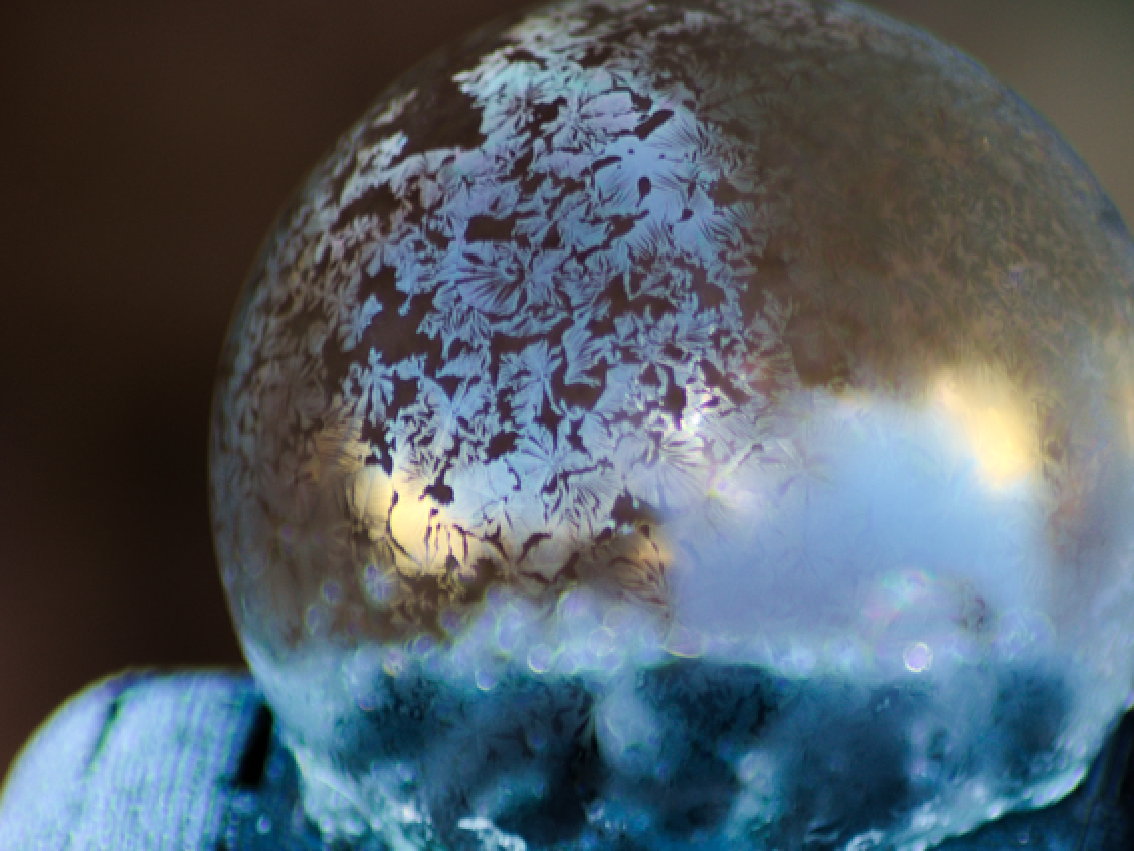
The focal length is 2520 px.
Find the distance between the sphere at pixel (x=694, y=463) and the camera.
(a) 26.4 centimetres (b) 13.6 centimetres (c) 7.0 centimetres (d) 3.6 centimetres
b
